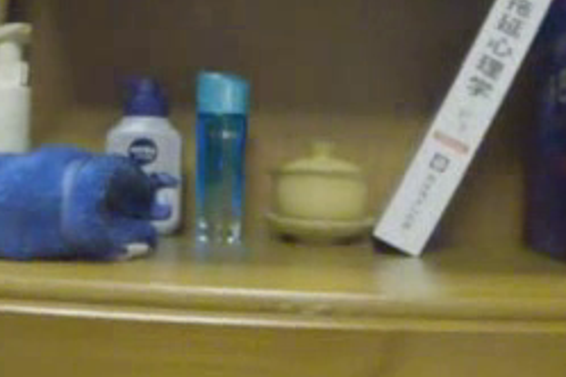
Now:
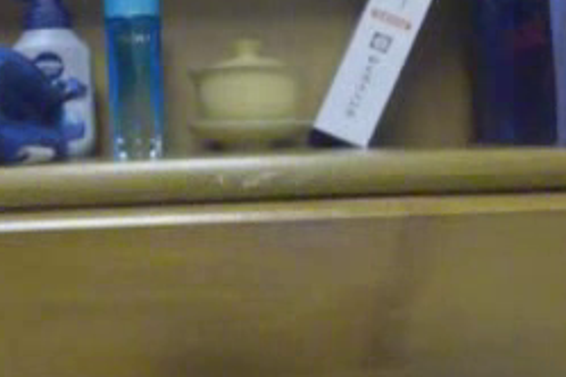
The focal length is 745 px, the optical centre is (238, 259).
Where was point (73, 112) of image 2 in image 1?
[163, 197]
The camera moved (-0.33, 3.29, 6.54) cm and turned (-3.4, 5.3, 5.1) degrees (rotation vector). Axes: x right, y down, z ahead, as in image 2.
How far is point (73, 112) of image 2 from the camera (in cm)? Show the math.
In image 1: (163, 197)
Lens distortion: too large to triangulate
Depth by eye ~ 50.7 cm
